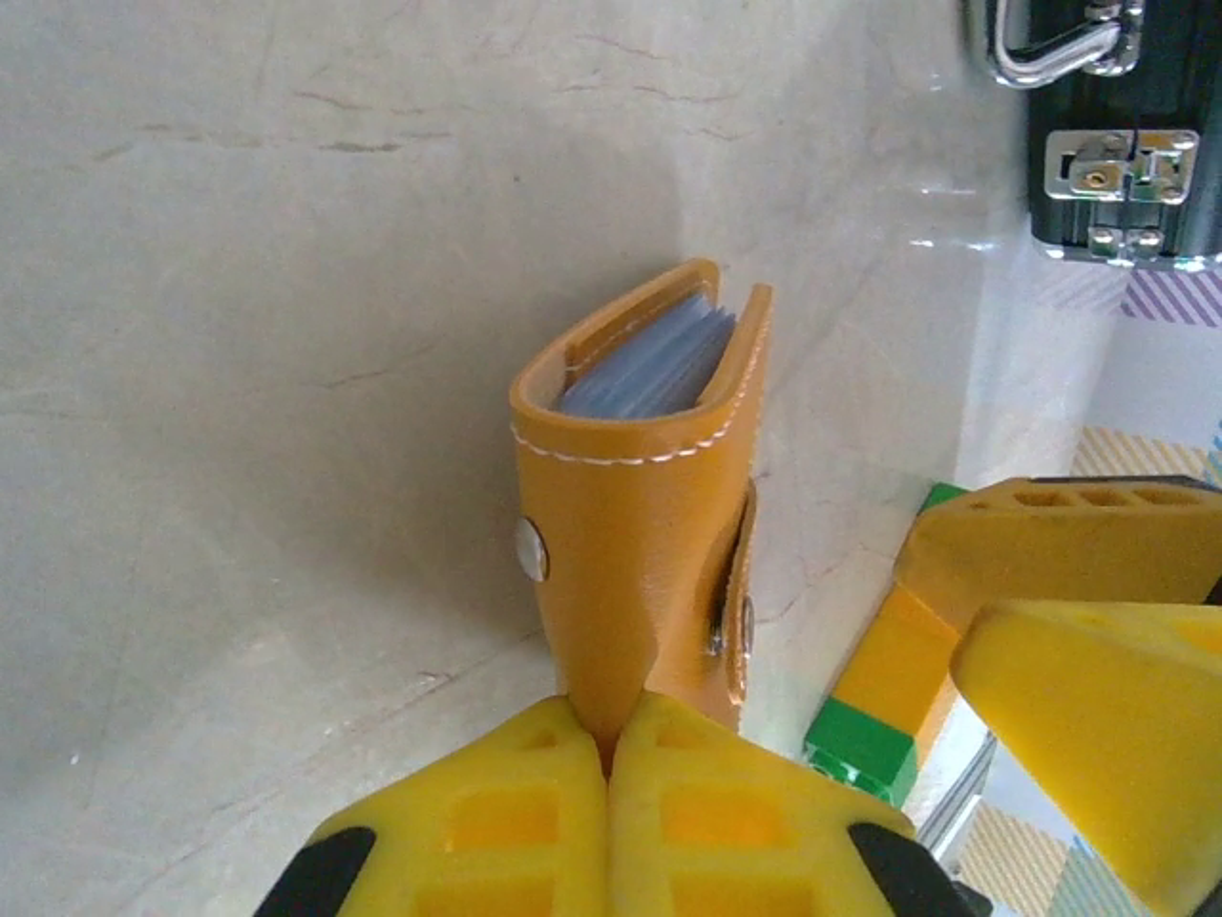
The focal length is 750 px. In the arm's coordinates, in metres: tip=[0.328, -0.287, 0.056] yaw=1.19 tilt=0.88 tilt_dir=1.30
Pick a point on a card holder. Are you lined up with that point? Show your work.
Card holder: at (640, 516)
Going straight down, the gripper lands at: (424, 637)
Error right in the image ≈ -0.004 m
Error up in the image ≈ 0.035 m
Image right, in the arm's axes = (cos(yaw), sin(yaw)) = (cos(1.19), sin(1.19)) = (0.372, 0.928)
Image up, in the arm's axes = (-sin(yaw), cos(yaw)) = (-0.928, 0.372)
Move = error right · image right + error up · image up = -0.004 · (0.372, 0.928) + 0.035 · (-0.928, 0.372) = (-0.034, 0.009) m
Target = tip + move = (0.328, -0.287) + (-0.034, 0.009) = (0.294, -0.278) m
Distance to move = √((-0.034)² + 0.009²) = 0.035 m
Lined up (within 0.02 m)? 0.035 ≥ 0.02, so no
